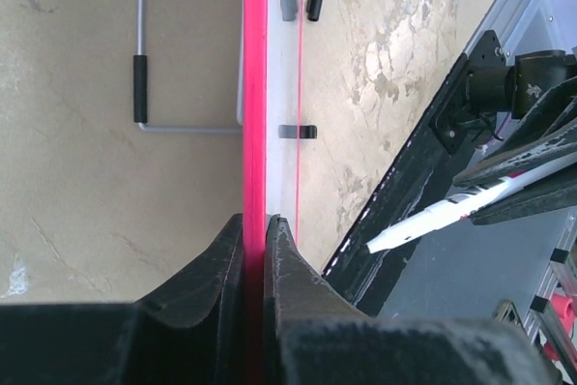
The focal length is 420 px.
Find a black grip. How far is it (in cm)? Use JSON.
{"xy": [139, 60], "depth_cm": 32.4}
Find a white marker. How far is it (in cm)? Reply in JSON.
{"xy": [463, 203], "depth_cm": 17.1}
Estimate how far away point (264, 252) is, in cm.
10.8
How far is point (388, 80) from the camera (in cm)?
51.0
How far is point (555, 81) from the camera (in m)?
0.482
